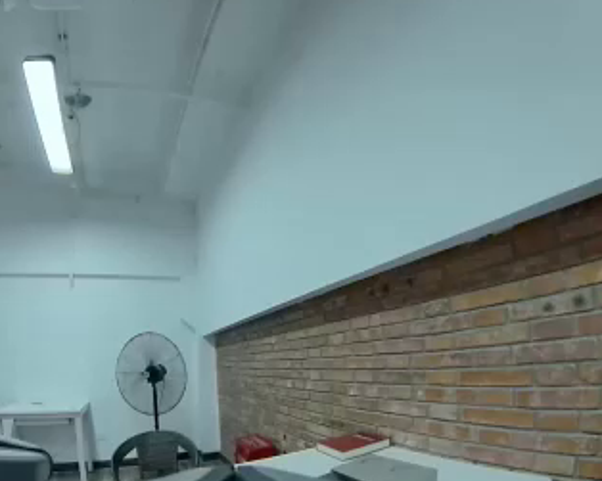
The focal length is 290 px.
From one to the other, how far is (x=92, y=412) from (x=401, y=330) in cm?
289.2

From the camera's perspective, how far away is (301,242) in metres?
1.427

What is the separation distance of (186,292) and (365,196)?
8.219ft

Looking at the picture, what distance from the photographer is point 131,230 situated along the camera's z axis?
2.949 m

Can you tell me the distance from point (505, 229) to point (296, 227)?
3.032 ft

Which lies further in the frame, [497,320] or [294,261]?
[294,261]

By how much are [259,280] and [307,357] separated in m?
0.567

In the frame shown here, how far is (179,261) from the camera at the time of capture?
10.135 feet

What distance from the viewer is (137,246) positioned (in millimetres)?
2917

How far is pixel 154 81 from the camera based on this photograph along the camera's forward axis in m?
2.002

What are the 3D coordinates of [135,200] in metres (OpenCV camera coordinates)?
(-1.901, -0.550, 3.105)

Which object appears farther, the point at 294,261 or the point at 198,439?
the point at 198,439

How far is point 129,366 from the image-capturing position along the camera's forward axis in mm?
2099

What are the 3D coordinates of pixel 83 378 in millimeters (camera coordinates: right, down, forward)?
(-2128, 1280, 2109)

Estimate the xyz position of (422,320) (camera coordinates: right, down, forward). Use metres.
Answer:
(0.431, 0.262, 0.974)

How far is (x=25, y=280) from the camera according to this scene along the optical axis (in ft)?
7.114

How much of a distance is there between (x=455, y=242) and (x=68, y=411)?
2.814 meters

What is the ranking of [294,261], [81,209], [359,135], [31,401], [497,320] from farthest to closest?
[81,209] > [31,401] > [294,261] > [359,135] > [497,320]

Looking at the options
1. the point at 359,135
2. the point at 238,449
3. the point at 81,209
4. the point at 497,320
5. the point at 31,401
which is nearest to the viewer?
the point at 497,320

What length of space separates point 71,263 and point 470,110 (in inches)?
132.55

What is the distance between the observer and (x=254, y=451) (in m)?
1.466

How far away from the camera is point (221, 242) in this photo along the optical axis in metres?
2.484

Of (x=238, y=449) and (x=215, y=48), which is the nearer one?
(x=238, y=449)
